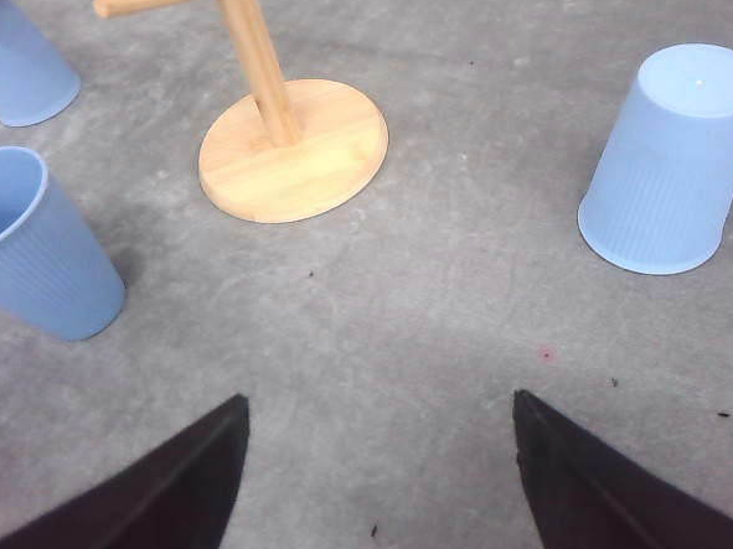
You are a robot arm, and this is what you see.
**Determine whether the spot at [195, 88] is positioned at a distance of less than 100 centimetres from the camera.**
yep

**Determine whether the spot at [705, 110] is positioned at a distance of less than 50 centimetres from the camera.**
yep

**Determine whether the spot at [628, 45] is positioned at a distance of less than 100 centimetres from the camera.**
yep

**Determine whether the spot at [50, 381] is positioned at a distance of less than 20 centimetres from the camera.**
nope

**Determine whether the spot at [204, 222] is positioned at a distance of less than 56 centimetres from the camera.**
yep

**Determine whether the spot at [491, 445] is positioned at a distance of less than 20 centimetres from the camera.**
nope

